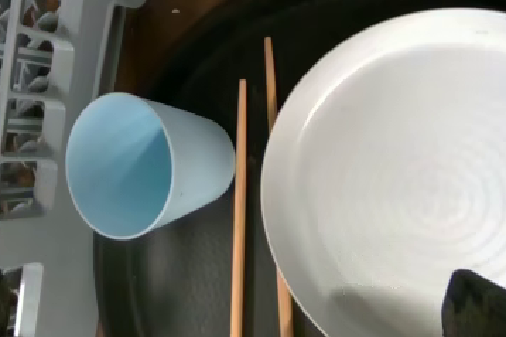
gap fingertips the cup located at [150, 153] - 8 inches
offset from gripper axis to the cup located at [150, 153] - Left 2 inches; down 3 inches
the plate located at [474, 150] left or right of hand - Right
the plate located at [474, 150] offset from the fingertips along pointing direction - 5 inches
